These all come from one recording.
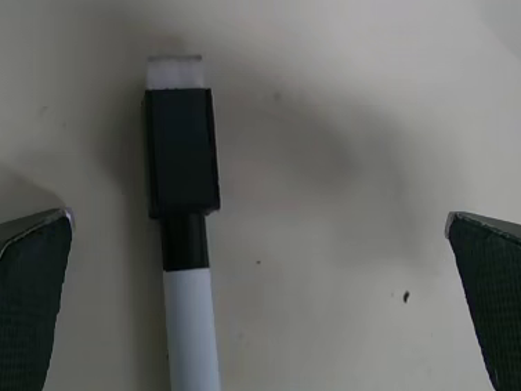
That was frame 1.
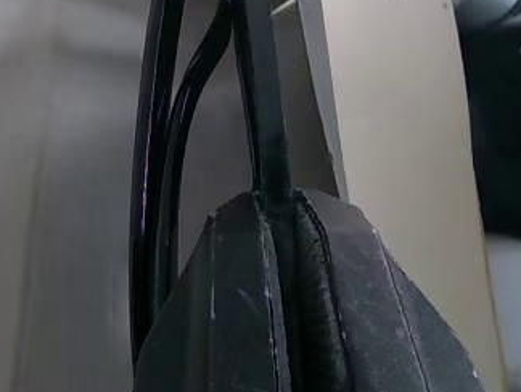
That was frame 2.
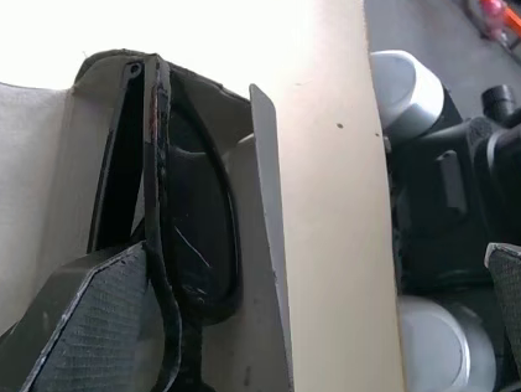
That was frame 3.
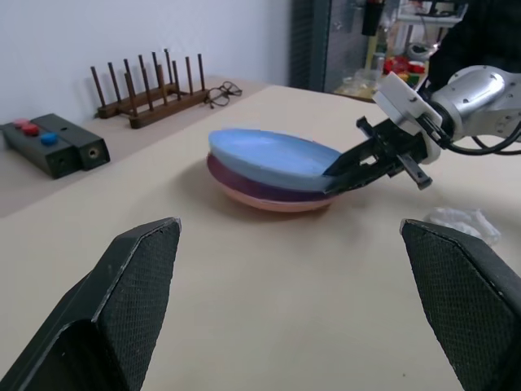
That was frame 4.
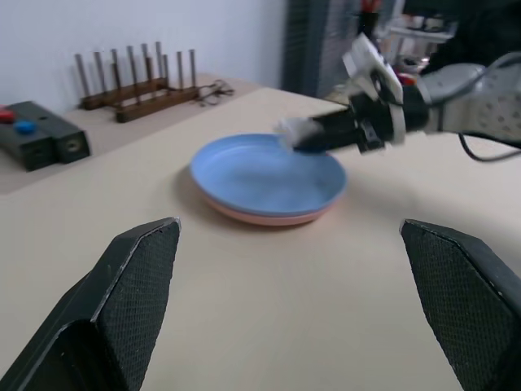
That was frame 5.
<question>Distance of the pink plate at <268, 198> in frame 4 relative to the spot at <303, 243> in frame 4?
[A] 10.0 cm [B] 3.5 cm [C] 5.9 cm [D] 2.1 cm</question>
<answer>C</answer>
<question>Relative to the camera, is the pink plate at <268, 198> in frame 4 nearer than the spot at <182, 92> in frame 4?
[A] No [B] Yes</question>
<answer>B</answer>
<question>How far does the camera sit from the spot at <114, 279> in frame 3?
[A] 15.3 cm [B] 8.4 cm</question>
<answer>B</answer>
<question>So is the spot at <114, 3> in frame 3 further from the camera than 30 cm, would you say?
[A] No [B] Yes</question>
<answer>A</answer>
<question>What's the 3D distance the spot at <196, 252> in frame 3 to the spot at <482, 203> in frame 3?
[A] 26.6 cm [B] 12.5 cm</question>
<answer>A</answer>
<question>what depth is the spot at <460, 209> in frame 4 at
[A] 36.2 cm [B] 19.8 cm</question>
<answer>A</answer>
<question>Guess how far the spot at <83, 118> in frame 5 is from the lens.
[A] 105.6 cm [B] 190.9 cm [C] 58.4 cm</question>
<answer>C</answer>
